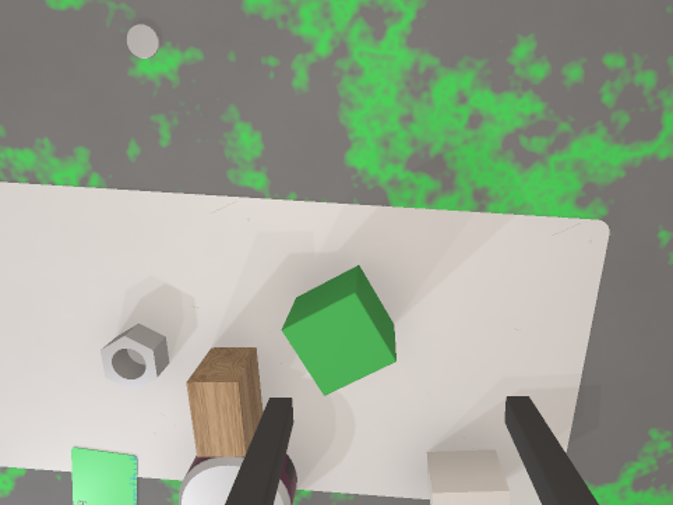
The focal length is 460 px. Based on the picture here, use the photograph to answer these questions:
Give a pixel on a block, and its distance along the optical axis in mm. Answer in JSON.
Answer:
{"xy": [225, 402], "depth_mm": 316}

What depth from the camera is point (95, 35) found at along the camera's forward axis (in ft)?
0.98

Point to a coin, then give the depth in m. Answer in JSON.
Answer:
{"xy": [143, 41], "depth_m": 0.295}

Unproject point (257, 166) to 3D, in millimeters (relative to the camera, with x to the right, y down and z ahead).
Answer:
(-53, -59, 314)

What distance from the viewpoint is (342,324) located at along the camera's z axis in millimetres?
284

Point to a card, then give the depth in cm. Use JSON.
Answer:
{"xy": [105, 493], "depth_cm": 40.7}

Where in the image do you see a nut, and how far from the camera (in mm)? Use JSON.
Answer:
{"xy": [127, 366], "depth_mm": 359}

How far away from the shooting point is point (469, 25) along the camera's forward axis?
0.27 metres

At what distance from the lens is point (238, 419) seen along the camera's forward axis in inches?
12.54

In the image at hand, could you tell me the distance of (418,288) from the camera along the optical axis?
328 millimetres

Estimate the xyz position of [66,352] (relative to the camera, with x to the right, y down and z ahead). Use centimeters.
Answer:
(-20.6, 7.6, 37.0)

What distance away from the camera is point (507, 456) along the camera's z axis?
36.3cm

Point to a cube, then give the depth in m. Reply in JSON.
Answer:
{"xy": [341, 331], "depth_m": 0.285}

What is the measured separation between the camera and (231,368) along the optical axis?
0.33 m

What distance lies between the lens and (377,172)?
1.007ft
